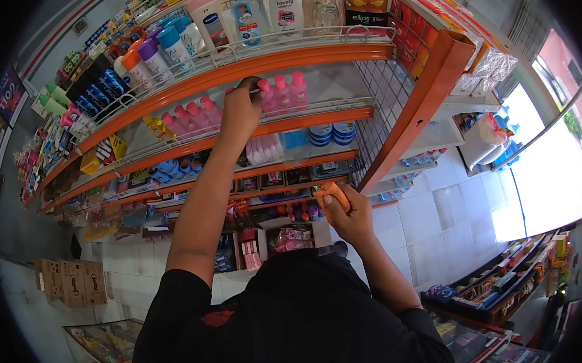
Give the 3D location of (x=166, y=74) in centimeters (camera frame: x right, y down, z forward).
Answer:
(-24.2, -21.0, 29.6)

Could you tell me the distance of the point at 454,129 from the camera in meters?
0.579

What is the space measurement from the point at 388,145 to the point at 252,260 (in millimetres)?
1092

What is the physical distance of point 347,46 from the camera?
0.967ft

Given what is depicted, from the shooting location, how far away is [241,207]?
1189mm

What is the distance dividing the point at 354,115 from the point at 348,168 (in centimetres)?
46.3

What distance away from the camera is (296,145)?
722mm

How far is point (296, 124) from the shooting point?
1.636 ft

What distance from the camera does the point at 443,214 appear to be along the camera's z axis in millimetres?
1426

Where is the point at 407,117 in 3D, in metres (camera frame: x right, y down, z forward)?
(0.258, -0.144, 0.379)

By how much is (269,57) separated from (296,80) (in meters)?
0.103

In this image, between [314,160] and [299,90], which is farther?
[314,160]

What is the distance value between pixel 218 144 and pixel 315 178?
0.611m

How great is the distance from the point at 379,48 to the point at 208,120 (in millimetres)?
419

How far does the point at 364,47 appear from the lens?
0.295 meters

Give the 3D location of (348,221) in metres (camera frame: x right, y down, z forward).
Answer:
(0.103, 0.071, 0.346)

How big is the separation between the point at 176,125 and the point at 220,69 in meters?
0.218

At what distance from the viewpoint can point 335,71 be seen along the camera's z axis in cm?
52.4

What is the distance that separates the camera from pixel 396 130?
448mm
